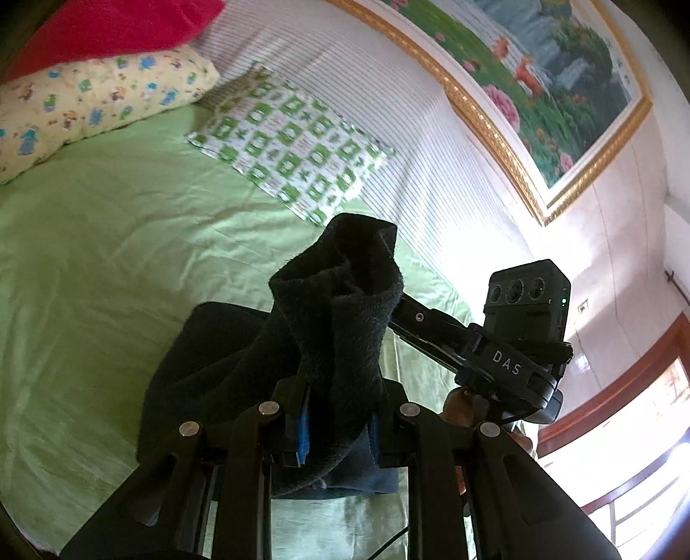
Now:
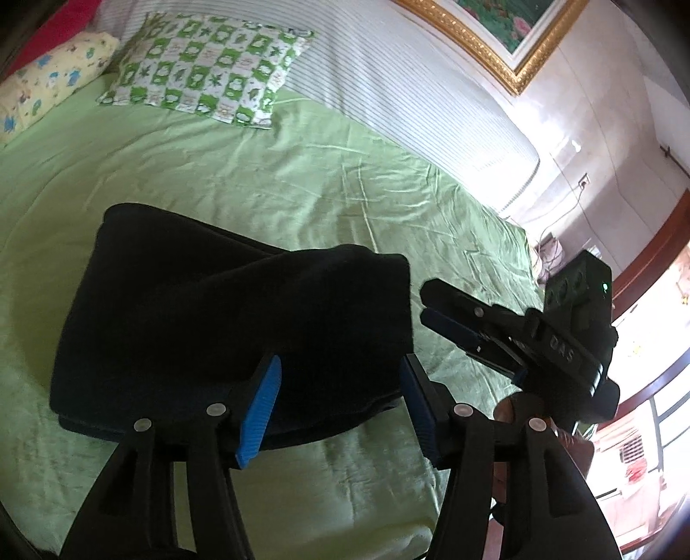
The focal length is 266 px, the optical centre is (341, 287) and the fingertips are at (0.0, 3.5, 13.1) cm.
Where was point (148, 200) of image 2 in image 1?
[239, 297]
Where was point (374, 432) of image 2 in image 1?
[375, 505]
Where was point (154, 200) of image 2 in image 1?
[244, 299]
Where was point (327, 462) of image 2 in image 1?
[345, 520]
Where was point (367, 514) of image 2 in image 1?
[362, 555]
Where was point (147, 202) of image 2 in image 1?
[238, 301]
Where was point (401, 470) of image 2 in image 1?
[388, 531]
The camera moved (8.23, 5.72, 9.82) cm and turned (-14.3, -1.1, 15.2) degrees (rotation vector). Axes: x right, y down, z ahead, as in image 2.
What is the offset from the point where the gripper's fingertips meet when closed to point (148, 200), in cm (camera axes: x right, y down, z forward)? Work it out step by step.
Same point in image 1: (239, 297)
Lens distortion: too large to triangulate
Depth ≈ 22.3 cm
Right of the camera ≈ -21.1 cm
Down from the camera ≈ -9.6 cm
From the fingertips = (right, down, depth) - fingertips = (-21.1, -9.6, 22.3) - (0.0, 3.5, 13.1) = (-21.1, -13.1, 9.2) cm
Would closing now pinch that exact spot? no
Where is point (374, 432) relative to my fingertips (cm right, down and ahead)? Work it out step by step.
Same point in image 1: (375, 505)
Lens distortion: too large to triangulate
Depth ≈ 20.7 cm
Right of the camera ≈ 2.9 cm
Down from the camera ≈ 12.7 cm
From the fingertips = (right, down, depth) - fingertips = (2.9, 12.7, 20.7) - (0.0, 3.5, 13.1) = (2.9, 9.2, 7.6) cm
Would closing now pinch that exact spot? no
